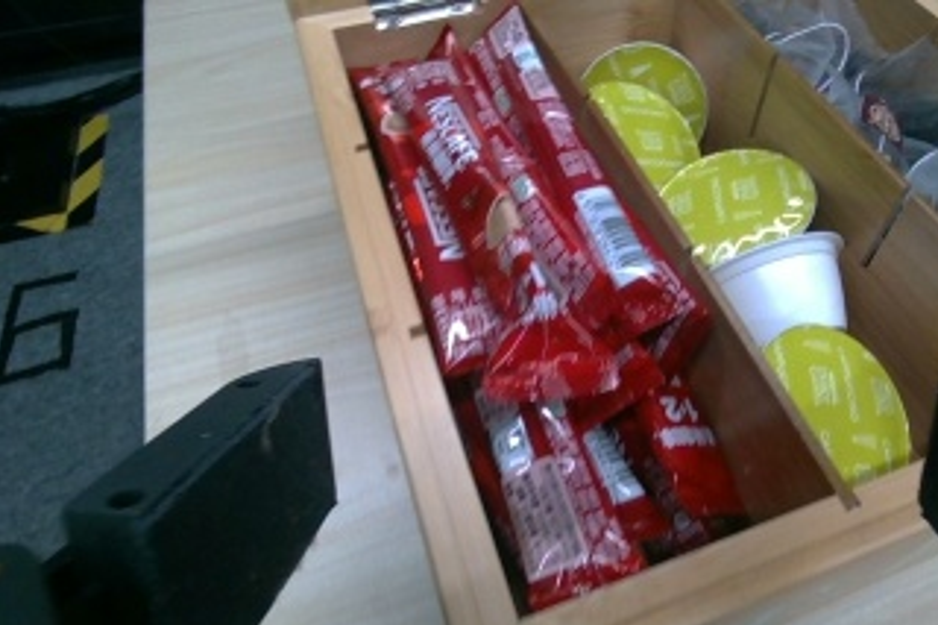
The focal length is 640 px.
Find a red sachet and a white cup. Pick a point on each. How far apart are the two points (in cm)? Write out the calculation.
Red sachet: at (578, 553), depth: about 14.1 cm
White cup: at (778, 280), depth: about 18.4 cm
Offset across the image: about 8.8 cm
Depth offset = 18.4 - 14.1 = 4.3 cm
Total distance = sqrt(offset across the image^2 + depth offset^2) = sqrt(8.8^2 + 4.3^2) = 9.8 cm
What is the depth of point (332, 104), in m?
0.20
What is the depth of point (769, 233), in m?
0.20
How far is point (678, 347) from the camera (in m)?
0.17
